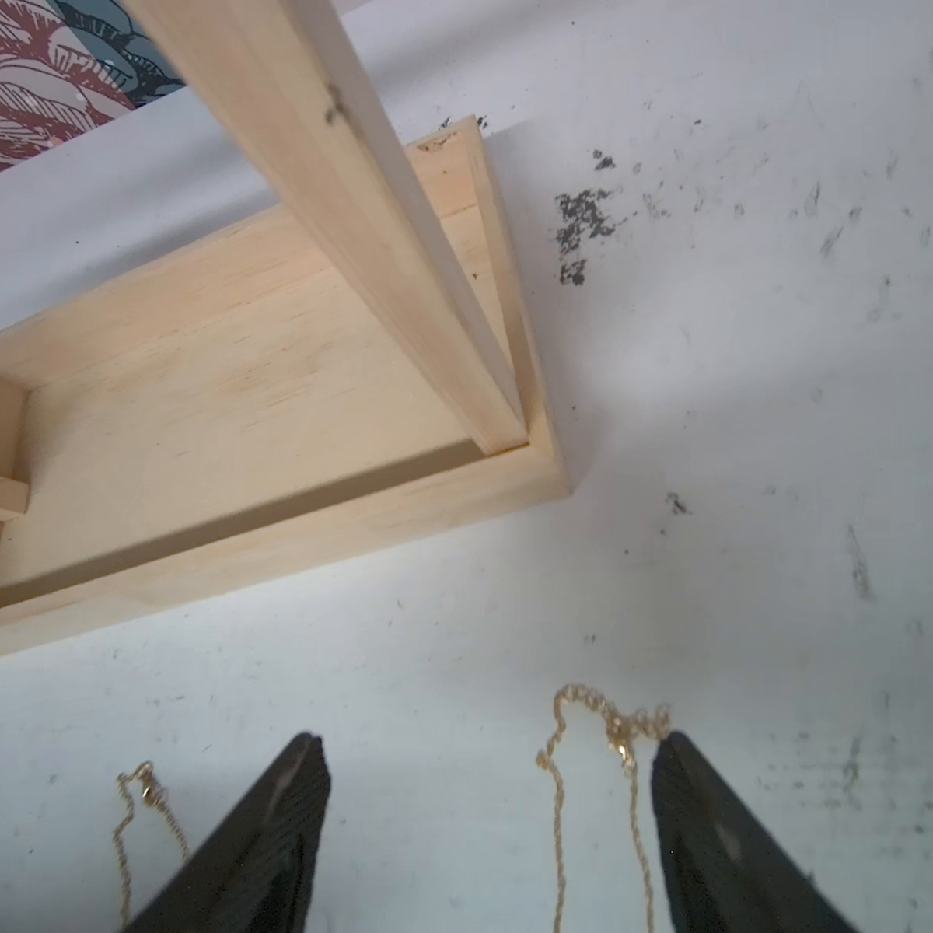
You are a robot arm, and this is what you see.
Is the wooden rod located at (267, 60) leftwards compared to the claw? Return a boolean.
True
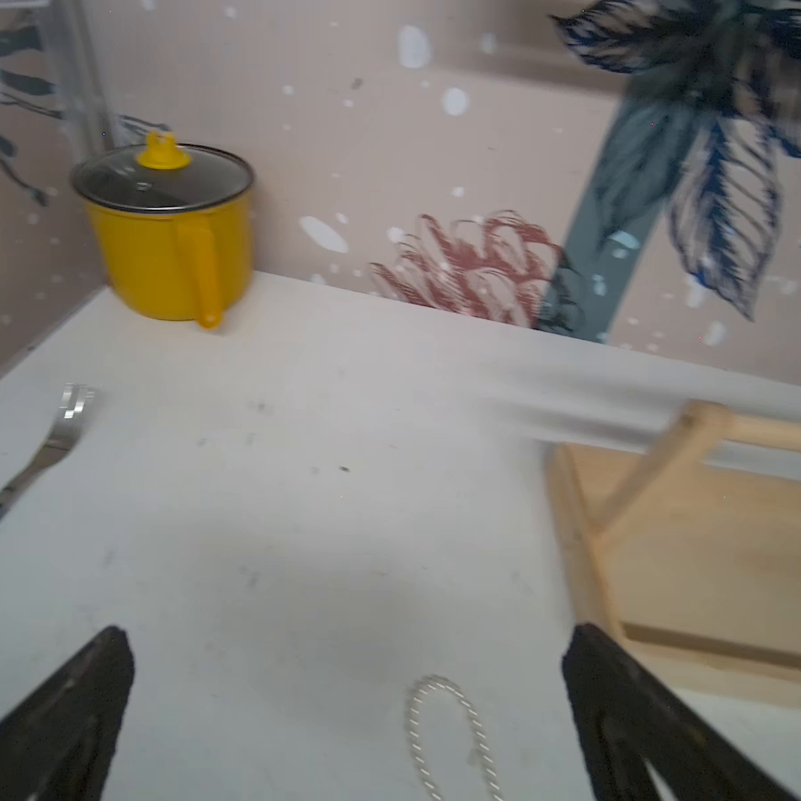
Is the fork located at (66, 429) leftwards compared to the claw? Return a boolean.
True
